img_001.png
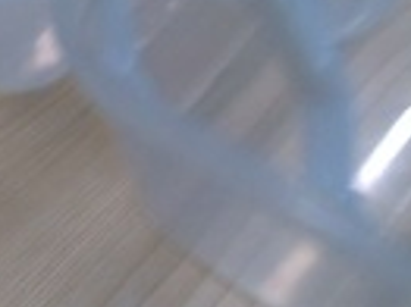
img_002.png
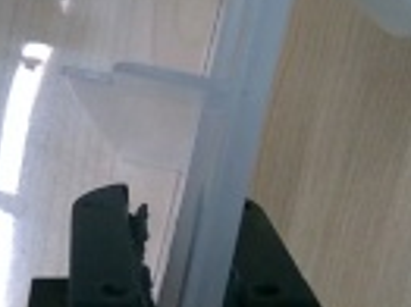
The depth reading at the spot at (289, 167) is 17.8 cm.
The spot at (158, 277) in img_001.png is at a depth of 24.0 cm.
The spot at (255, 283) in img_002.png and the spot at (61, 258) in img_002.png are 10.0 cm apart.
